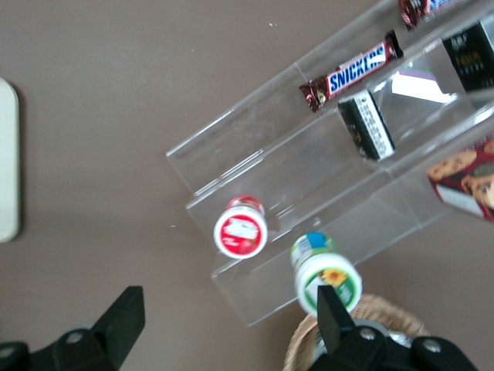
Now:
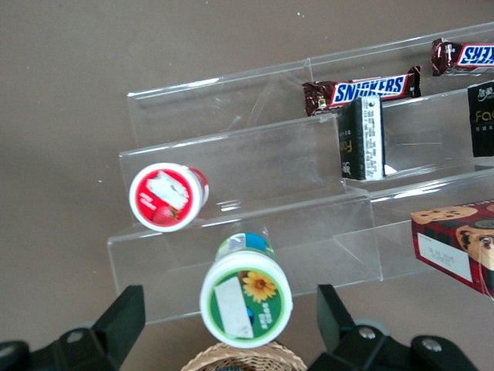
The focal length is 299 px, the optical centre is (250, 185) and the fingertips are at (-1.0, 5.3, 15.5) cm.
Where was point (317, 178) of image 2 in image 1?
[341, 163]
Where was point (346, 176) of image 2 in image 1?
[364, 157]
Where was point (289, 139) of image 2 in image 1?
[308, 143]
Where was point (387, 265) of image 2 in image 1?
[421, 213]
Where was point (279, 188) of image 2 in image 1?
[315, 184]
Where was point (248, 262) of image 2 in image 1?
[321, 264]
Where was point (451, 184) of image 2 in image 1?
[451, 135]
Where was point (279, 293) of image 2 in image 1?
[349, 276]
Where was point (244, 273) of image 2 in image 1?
[321, 272]
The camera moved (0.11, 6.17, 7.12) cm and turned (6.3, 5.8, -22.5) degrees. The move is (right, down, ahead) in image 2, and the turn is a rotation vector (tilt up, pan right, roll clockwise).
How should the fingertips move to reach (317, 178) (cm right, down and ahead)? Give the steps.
Same point in image 1: (341, 163)
Lens distortion: small
With the camera's turn undone = (341, 163) rotated by (-6.3, -5.8, 22.5) degrees = (305, 225)
Disparity in y = 225 − 178 = 47 px
Pixels from centre = 225 − 185 = 40 px
Depth = (focal length × move down − pixels from centre × move ahead) ÷ disparity = (299 × 6.17 − 40 × 7.12) ÷ 47 = (1844.83 − 284.8) ÷ 47 = 1560.03 ÷ 47 = 33.2 cm
Right of the camera = (x − centre x) × depth ÷ focal length = (317 − 250) × 33.2 ÷ 299 = 7.4 cm
Down from the camera = (y − centre y) × depth ÷ focal length = (178 − 185) × 33.2 ÷ 299 = -0.8 cm
From the fingertips = (right, down, depth) − fingertips = (7.4, -0.8, 33.2) − (-1.0, 5.3, 15.5) = (8.4, -6.1, 17.7) cm
Is that point where the fingertips would close? no
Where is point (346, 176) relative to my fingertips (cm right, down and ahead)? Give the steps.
Same point in image 1: (364, 157)
Lens distortion: small
With the camera's turn undone = (364, 157) rotated by (-6.3, -5.8, 22.5) degrees = (327, 228)
Disparity in y = 228 − 176 = 52 px
Pixels from centre = 228 − 185 = 43 px
Depth = (focal length × move down − pixels from centre × move ahead) ÷ disparity = (299 × 6.17 − 43 × 7.12) ÷ 52 = (1844.83 − 306.16) ÷ 52 = 1538.67 ÷ 52 = 29.6 cm
Right of the camera = (x − centre x) × depth ÷ focal length = (346 − 250) × 29.6 ÷ 299 = 9.5 cm
Down from the camera = (y − centre y) × depth ÷ focal length = (176 − 185) × 29.6 ÷ 299 = -0.9 cm
From the fingertips = (right, down, depth) − fingertips = (9.5, -0.9, 29.6) − (-1.0, 5.3, 15.5) = (10.5, -6.2, 14.1) cm
Is that point where the fingertips would close? no
